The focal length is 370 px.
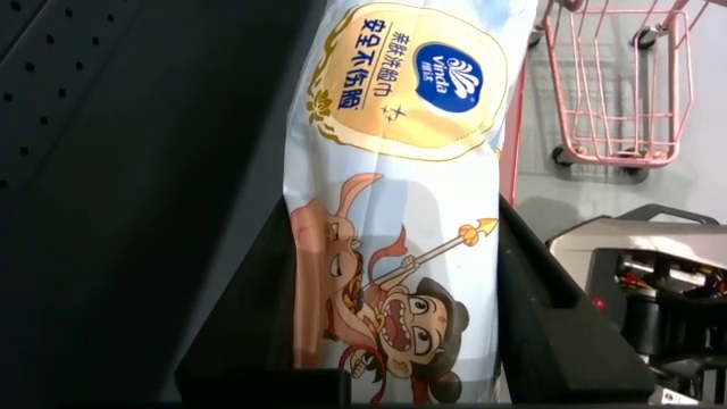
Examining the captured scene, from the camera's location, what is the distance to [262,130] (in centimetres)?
25.1

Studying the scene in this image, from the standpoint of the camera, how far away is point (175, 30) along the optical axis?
0.28 m

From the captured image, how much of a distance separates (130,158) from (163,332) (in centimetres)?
12.0

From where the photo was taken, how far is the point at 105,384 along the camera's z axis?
0.20m

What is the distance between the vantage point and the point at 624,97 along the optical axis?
1163mm

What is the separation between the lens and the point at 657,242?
2.700 feet

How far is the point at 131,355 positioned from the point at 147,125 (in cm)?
15.1

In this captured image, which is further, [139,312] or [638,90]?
[638,90]

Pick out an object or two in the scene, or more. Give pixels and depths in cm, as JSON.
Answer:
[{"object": "pink cart", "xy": [613, 80], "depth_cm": 118.6}]

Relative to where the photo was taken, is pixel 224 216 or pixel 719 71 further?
pixel 719 71

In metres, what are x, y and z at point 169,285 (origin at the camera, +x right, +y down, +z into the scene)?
(-0.113, 0.044, 0.218)

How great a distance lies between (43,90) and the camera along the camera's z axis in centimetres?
24.8

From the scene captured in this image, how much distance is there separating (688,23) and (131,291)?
1627 millimetres

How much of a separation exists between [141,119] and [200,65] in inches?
2.28

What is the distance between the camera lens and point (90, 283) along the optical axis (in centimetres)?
22.1

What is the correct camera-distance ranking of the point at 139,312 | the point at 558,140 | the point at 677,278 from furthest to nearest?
the point at 558,140 > the point at 677,278 > the point at 139,312

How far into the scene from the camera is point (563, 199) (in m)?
1.03

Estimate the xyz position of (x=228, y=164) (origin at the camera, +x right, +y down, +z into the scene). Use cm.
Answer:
(-8.7, -3.1, 24.4)
